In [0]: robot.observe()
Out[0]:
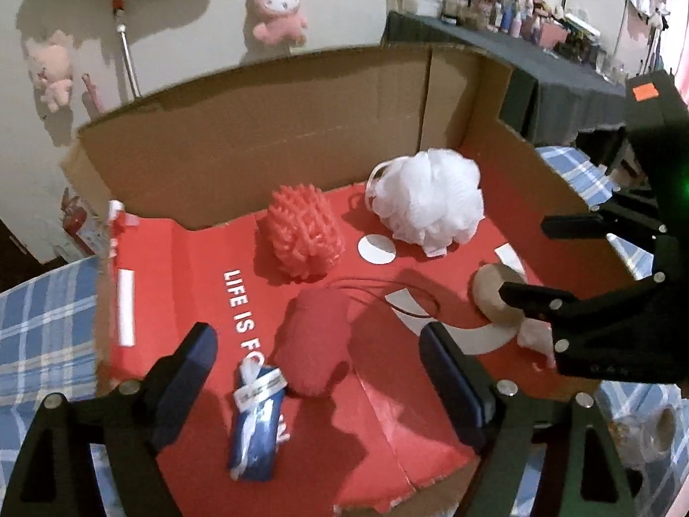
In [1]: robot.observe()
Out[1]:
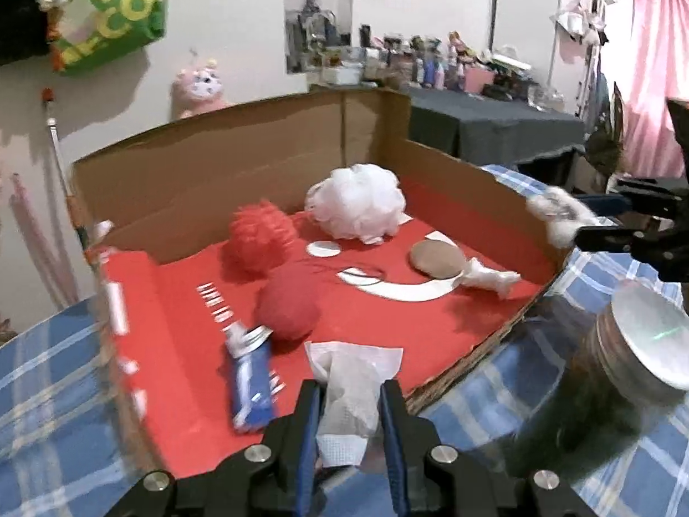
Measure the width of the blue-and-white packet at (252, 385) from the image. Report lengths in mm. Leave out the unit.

28

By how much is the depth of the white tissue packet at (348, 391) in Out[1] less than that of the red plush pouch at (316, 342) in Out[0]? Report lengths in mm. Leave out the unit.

58

